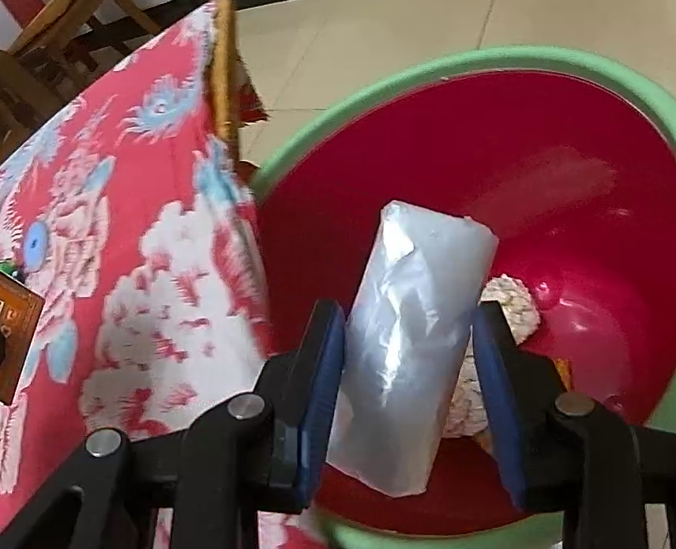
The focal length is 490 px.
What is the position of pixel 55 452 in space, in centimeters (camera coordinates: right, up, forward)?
(-15.5, -10.2, 22.0)

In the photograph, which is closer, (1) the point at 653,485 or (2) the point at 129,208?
(1) the point at 653,485

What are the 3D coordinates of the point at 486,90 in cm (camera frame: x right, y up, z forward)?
(7.8, 9.8, 23.8)

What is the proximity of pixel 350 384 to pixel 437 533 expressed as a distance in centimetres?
8.3

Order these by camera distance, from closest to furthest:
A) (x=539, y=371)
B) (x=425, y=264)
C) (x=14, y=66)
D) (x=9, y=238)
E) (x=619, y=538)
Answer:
(x=619, y=538), (x=539, y=371), (x=425, y=264), (x=9, y=238), (x=14, y=66)

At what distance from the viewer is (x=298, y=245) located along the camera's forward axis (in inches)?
11.58

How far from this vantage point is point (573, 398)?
7.7 cm

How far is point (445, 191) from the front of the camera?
0.31 metres

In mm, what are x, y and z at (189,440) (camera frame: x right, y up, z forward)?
(-25, -28, 76)

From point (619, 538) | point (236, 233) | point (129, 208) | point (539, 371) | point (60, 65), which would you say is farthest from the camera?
point (60, 65)

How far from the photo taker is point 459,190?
313mm

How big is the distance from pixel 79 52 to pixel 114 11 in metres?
0.33

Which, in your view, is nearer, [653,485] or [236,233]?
[653,485]

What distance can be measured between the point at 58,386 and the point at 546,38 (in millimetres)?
1033

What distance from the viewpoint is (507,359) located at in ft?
0.31

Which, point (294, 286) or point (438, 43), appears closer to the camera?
point (294, 286)

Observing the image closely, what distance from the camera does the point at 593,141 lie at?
21.6cm

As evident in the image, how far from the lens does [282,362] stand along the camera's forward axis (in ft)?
0.33

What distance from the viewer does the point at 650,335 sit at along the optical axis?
309 millimetres

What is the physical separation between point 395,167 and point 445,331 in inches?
7.93

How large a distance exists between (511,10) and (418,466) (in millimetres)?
1119

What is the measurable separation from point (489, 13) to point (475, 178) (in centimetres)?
90.1

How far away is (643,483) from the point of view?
0.211 feet
